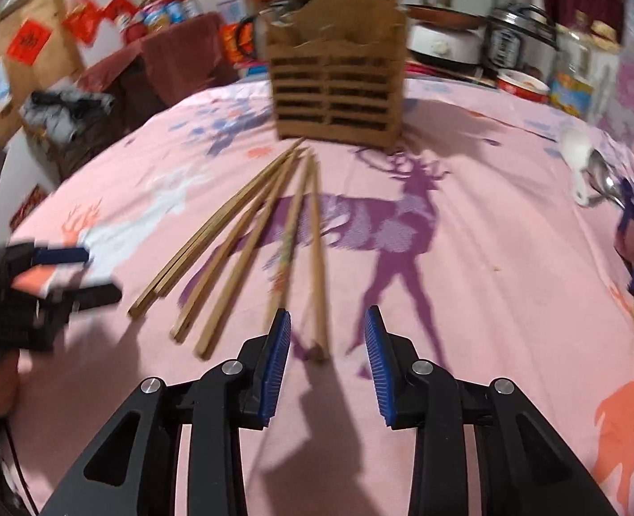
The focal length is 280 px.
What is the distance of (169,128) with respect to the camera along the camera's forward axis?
1.315 ft

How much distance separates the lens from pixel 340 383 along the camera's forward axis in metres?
0.123

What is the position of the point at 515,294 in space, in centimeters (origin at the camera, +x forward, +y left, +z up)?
(13.7, -12.3, -2.4)

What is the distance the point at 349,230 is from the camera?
188mm

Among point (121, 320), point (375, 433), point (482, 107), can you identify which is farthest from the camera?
point (482, 107)

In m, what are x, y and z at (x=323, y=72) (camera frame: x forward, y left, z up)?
(0.230, -0.004, 0.185)

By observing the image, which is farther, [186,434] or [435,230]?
[435,230]

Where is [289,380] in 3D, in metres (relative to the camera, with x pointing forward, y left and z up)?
(0.126, 0.014, -0.061)

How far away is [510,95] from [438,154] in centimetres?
35.8

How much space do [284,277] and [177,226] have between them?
0.373ft

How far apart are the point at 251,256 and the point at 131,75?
1.940 metres

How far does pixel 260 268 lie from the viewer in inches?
6.87

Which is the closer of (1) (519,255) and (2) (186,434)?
(2) (186,434)

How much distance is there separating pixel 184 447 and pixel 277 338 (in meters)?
0.086

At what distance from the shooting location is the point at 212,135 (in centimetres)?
32.7

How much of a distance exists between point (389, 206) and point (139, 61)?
1736 millimetres

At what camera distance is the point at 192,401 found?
0.067 meters

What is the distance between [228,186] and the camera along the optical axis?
0.794 ft

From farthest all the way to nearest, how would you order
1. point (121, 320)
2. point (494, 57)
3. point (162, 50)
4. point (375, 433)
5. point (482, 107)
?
point (162, 50)
point (494, 57)
point (482, 107)
point (121, 320)
point (375, 433)

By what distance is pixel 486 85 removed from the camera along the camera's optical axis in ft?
1.805

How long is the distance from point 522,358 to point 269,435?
0.136m

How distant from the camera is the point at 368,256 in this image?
0.171 metres

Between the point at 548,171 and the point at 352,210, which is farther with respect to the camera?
the point at 548,171
